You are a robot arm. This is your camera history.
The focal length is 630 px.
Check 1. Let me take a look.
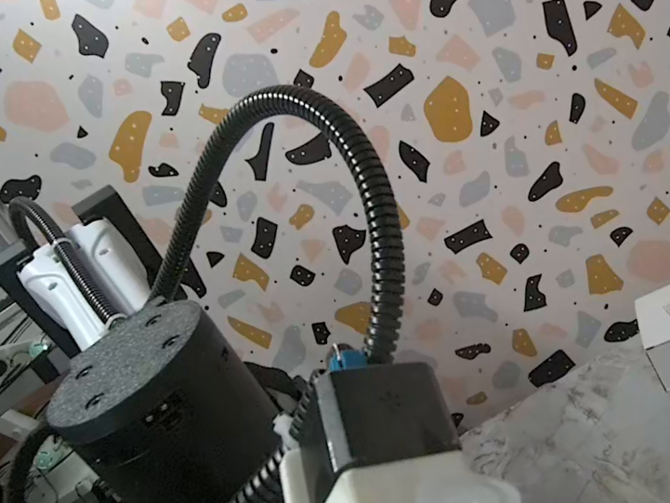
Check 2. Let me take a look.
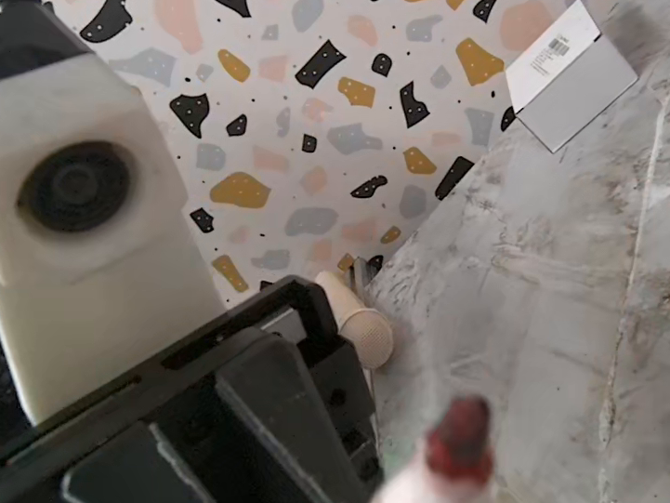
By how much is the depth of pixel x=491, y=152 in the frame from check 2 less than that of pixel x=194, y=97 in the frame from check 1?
111 mm.

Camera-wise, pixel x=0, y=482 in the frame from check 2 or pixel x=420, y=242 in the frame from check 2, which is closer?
Pixel x=0, y=482 in the frame from check 2.

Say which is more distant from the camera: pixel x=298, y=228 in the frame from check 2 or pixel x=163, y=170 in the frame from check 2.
Pixel x=298, y=228 in the frame from check 2.

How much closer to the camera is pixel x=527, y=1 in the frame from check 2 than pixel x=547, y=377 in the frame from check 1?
117 mm.

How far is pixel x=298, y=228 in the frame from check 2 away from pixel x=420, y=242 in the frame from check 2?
About 168 mm.

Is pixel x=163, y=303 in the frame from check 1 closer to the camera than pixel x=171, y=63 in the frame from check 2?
Yes.

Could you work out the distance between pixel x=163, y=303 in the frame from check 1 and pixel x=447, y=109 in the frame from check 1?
About 489 mm.

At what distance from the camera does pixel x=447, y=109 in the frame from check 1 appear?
About 681 mm.

